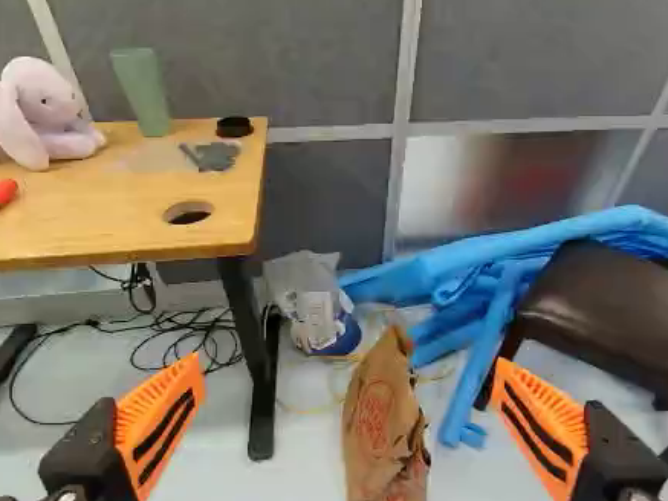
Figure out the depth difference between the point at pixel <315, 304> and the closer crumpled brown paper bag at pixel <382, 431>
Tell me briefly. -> About 0.274 metres.
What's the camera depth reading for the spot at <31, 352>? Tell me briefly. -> Roughly 1.255 metres.
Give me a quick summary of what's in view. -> A wooden-topped table holds a plush toy, a green item and a few small objects, with cables, bags, blue wrapping and a dark padded seat around it on a pale floor, and two orange gripper fingers in front.
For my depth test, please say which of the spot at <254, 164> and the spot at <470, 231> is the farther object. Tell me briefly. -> The spot at <470, 231>, by depth.
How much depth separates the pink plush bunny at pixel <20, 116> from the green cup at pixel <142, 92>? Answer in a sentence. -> Depth difference is 0.148 metres.
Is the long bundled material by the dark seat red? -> No, it's blue.
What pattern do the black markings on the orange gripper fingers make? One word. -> Stripes
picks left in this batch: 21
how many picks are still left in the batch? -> 21 picks
